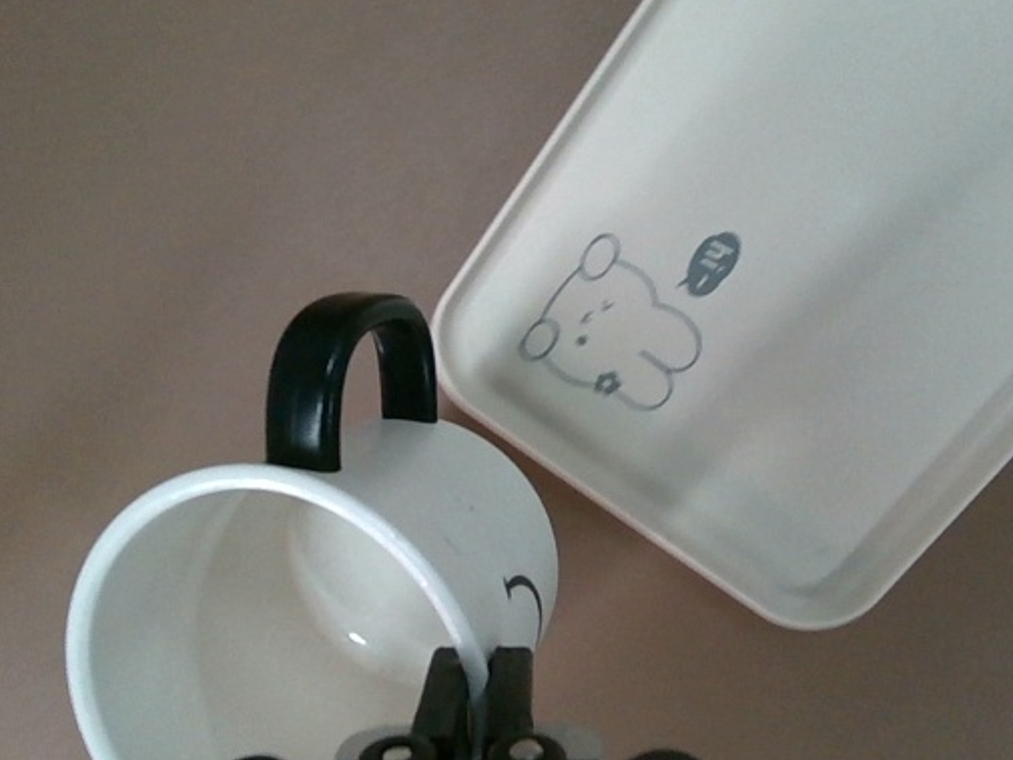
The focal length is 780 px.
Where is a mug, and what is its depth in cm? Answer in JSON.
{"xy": [265, 610], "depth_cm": 20.8}
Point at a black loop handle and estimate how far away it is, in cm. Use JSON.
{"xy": [317, 341], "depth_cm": 15.2}
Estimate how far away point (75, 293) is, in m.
0.33
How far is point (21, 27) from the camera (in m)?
0.31
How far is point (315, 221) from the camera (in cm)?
31.7
